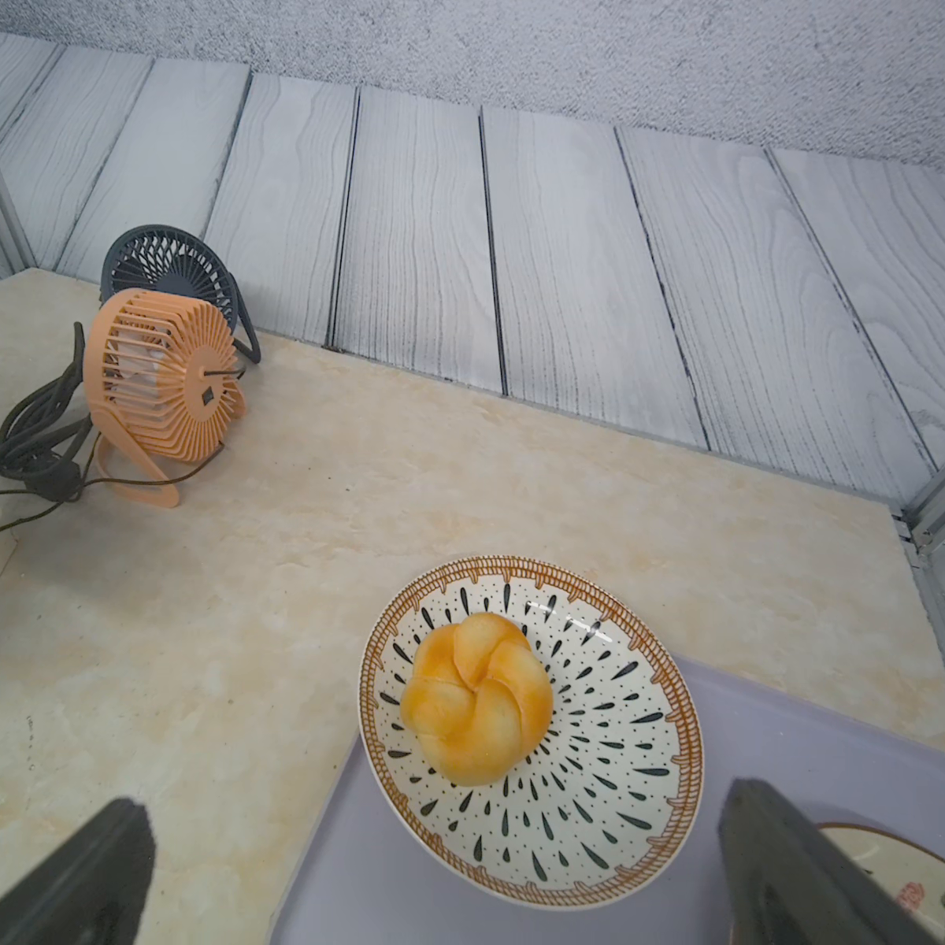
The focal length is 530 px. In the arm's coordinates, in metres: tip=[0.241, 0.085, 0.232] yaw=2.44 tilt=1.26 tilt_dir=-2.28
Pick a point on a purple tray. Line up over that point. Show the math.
Purple tray: pixel (374, 891)
Going straight down, the gripper lands: below the picture
Error right in the picture: about -0.010 m
Error up in the picture: about 0.033 m
Picture right, in the arm's axes = (cos(yaw), sin(yaw)) = (cos(2.44), sin(2.44)) = (-0.764, 0.645)
Picture up, in the arm's axes = (-sin(yaw), cos(yaw)) = (-0.645, -0.764)
Move = error right * picture right + error up * picture up = -0.010 * (-0.764, 0.645) + 0.033 * (-0.645, -0.764) = (-0.014, -0.032) m
Target = tip + move = (0.241, 0.085) + (-0.014, -0.032) = (0.227, 0.053) m
Distance to move = sqrt((-0.014)^2 + (-0.032)^2) = 0.035 m
Already lined up (within 0.02 m)? 0.035 >= 0.02, so no
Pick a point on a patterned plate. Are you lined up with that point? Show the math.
Patterned plate: pixel (563, 835)
Going straight down, the gripper lands: below the picture
Error right in the picture: about 0.091 m
Error up in the picture: about 0.057 m
Picture right, in the arm's axes = (cos(yaw), sin(yaw)) = (cos(2.44), sin(2.44)) = (-0.764, 0.645)
Picture up, in the arm's axes = (-sin(yaw), cos(yaw)) = (-0.645, -0.764)
Move = error right * picture right + error up * picture up = 0.091 * (-0.764, 0.645) + 0.057 * (-0.645, -0.764) = (-0.106, 0.015) m
Target = tip + move = (0.241, 0.085) + (-0.106, 0.015) = (0.135, 0.100) m
Distance to move = sqrt((-0.106)^2 + 0.015^2) = 0.107 m
Lined up (within 0.02 m)? 0.107 >= 0.02, so no
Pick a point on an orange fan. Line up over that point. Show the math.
Orange fan: pixel (159, 356)
Going straight down, the gripper lands: below the picture
Error right in the picture: about -0.186 m
Error up in the picture: about 0.323 m
Picture right, in the arm's axes = (cos(yaw), sin(yaw)) = (cos(2.44), sin(2.44)) = (-0.764, 0.645)
Picture up, in the arm's axes = (-sin(yaw), cos(yaw)) = (-0.645, -0.764)
Move = error right * picture right + error up * picture up = -0.186 * (-0.764, 0.645) + 0.323 * (-0.645, -0.764) = (-0.066, -0.367) m
Target = tip + move = (0.241, 0.085) + (-0.066, -0.367) = (0.175, -0.282) m
Distance to move = sqrt((-0.066)^2 + (-0.367)^2) = 0.373 m
Already lined up (within 0.02 m)? 0.373 >= 0.02, so no
